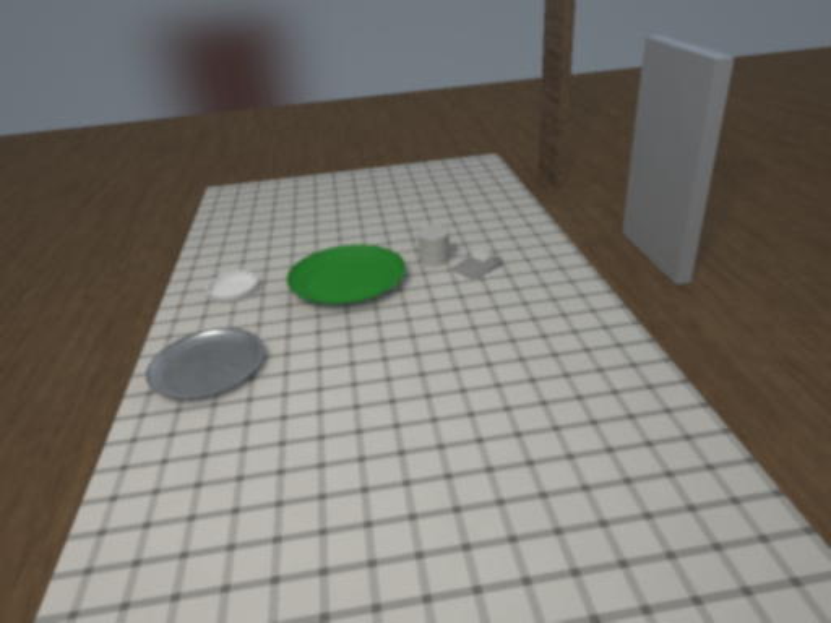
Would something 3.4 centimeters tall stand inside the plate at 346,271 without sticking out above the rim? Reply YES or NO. NO.
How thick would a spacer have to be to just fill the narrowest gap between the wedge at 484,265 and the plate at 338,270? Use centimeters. About 7.2 centimeters.
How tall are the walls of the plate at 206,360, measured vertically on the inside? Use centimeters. About 0.9 centimeters.
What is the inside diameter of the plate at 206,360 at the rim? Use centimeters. About 14.4 centimeters.
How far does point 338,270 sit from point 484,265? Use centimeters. About 23.6 centimeters.
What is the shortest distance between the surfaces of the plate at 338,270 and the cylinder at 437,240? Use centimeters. About 3.2 centimeters.
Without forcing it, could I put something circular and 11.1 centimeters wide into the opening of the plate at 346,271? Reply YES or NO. YES.
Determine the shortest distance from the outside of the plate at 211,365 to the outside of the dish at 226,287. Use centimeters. About 8.2 centimeters.
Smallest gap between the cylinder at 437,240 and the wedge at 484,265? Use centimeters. About 1.8 centimeters.
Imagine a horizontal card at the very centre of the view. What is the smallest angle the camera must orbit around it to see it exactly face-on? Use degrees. About 58°.
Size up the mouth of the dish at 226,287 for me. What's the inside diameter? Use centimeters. About 7.5 centimeters.
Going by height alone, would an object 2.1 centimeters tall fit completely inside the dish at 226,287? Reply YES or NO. NO.
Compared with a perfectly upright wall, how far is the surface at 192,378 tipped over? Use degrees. About 90°.
